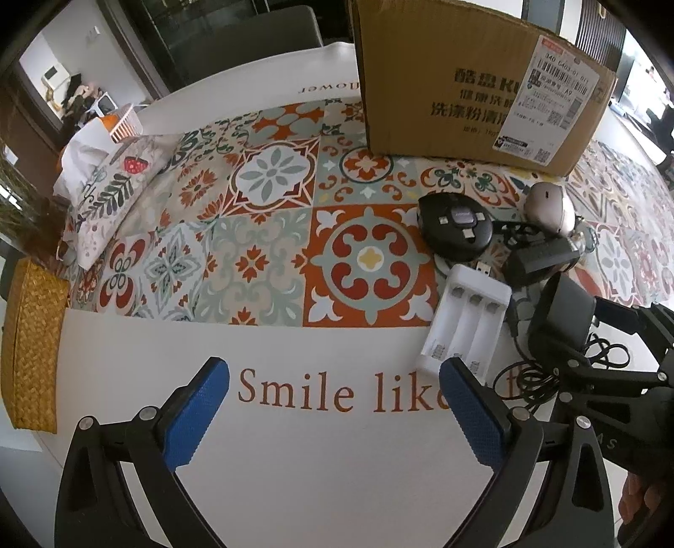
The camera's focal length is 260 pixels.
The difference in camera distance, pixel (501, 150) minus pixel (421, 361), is 4 centimeters.
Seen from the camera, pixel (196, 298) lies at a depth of 20 centimeters.
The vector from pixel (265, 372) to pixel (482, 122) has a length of 26 centimeters.
